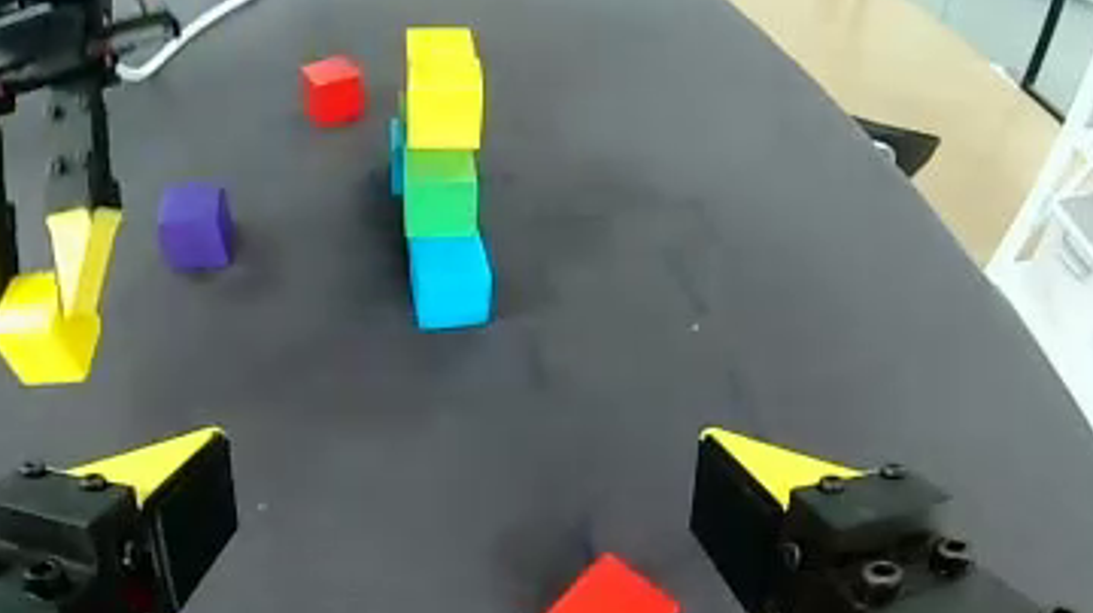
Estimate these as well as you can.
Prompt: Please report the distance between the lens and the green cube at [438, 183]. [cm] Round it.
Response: About 26 centimeters.

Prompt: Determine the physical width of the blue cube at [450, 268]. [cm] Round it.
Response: 3 centimeters or so.

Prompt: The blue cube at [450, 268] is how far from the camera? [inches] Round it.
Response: Around 10 inches.

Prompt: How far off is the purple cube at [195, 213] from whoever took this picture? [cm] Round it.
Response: The depth is 27 centimeters.

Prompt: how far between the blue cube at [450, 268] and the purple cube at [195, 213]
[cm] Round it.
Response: approx 12 centimeters

